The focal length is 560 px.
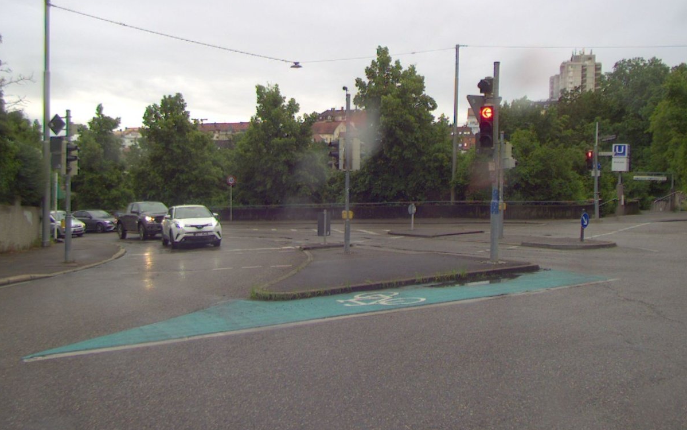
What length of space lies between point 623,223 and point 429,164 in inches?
511

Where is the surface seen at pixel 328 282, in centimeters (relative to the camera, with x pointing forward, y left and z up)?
(896, 24, -102)

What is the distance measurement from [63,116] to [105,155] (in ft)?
121

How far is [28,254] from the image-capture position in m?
15.4

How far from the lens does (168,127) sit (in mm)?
42695

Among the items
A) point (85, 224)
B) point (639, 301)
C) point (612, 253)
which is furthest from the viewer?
point (85, 224)

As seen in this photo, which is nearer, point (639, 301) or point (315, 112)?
point (639, 301)

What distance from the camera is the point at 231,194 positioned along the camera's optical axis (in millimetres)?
41794

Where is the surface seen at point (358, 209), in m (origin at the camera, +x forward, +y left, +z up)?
(35.14, -0.88, 0.37)

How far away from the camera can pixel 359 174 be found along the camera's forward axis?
3568 cm

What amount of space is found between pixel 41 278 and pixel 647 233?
672 inches

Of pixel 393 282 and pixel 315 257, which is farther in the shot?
pixel 315 257

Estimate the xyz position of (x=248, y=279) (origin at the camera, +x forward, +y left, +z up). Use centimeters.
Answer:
(1020, 172, -112)

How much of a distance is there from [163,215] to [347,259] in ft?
38.3

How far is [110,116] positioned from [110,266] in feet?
130

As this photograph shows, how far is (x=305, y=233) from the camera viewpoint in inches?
882

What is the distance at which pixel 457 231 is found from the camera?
66.0 feet

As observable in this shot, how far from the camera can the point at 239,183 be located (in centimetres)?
4240

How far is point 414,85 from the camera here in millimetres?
34762

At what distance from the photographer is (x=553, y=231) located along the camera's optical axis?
773 inches

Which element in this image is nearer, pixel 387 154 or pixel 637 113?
pixel 387 154

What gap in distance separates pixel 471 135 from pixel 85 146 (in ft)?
138

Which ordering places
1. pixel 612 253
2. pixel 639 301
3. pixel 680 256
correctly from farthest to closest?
pixel 612 253
pixel 680 256
pixel 639 301
